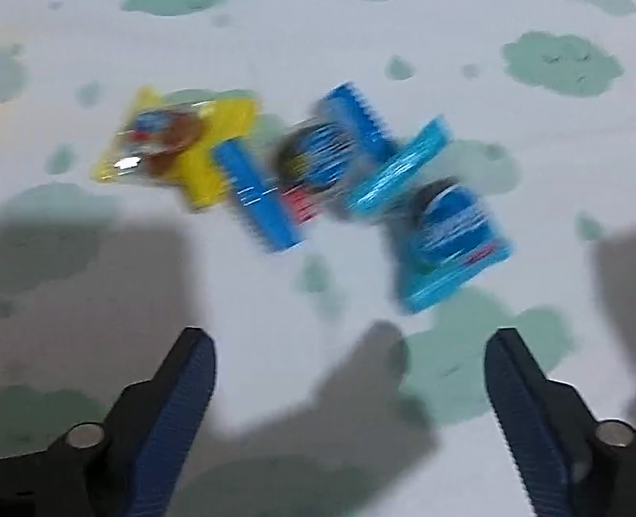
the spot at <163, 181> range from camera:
17.8 cm
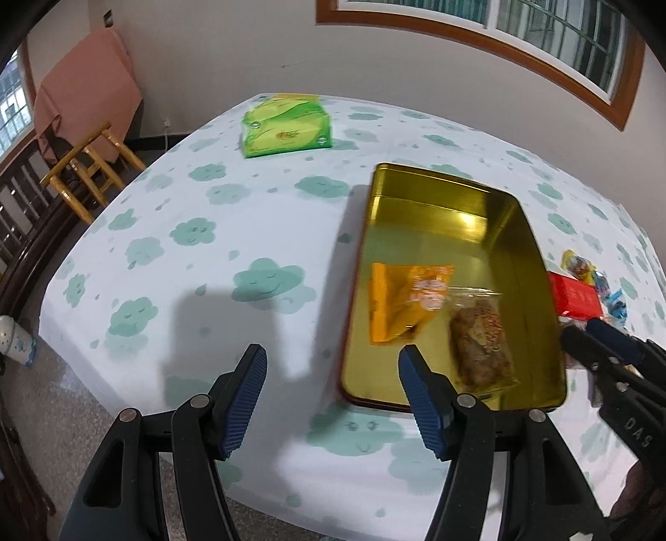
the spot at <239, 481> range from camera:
13.2 cm
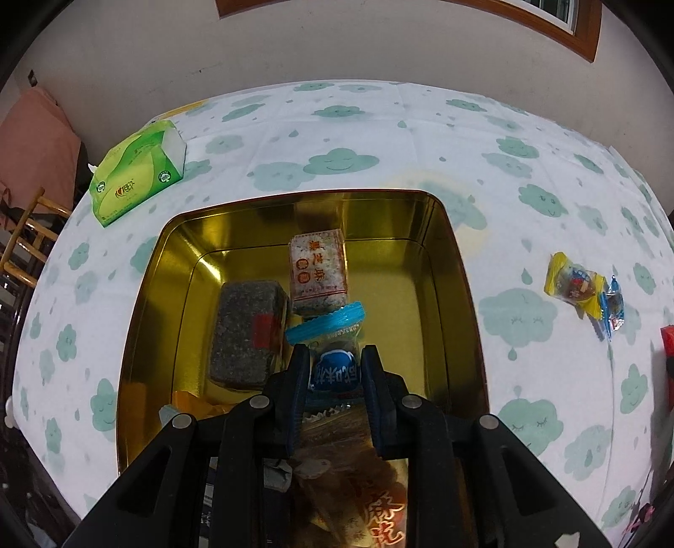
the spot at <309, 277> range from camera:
14.2 cm
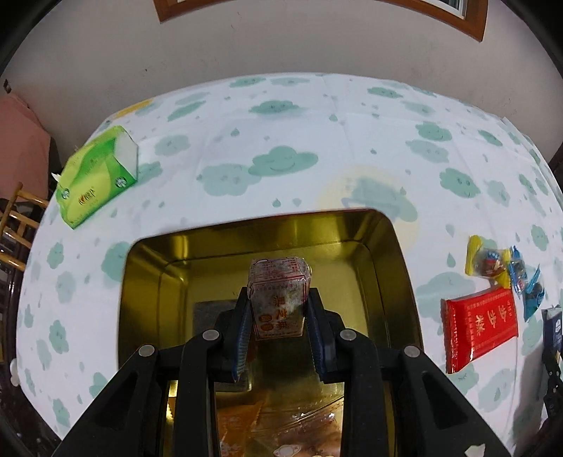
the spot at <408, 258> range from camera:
15.5 cm
